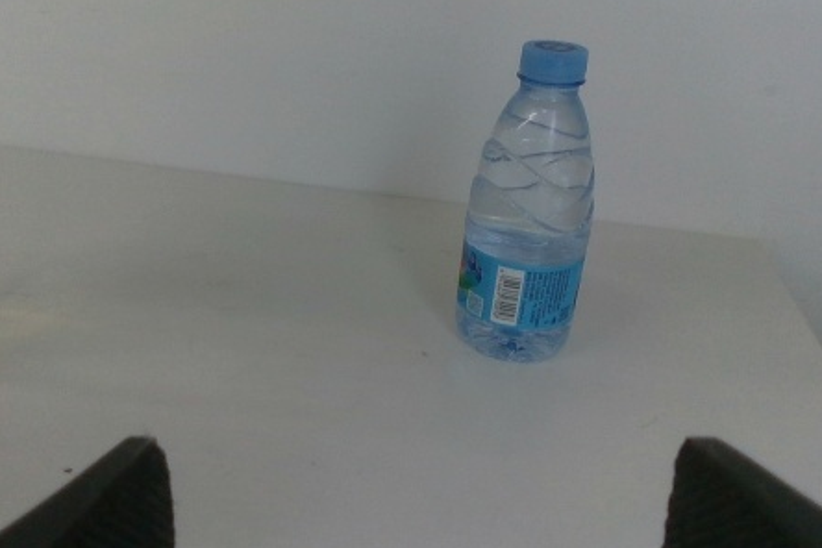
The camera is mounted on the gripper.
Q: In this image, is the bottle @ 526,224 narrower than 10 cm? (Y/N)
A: Y.
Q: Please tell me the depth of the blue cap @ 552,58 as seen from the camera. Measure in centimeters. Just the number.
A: 38.1
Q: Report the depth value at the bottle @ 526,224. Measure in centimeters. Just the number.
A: 42.2
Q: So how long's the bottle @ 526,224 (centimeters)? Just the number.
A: 16.9
